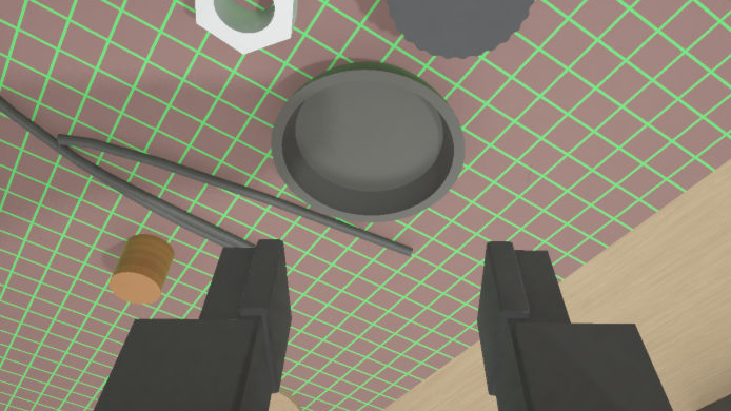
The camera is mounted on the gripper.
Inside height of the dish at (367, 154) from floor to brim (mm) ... 11
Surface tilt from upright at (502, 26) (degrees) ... 90
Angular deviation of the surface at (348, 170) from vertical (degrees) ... 90
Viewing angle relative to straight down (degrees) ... 44
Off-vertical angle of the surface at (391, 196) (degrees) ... 22
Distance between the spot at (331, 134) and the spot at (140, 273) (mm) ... 115
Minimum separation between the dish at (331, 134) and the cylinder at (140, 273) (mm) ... 85
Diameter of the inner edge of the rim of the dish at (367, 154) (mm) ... 69
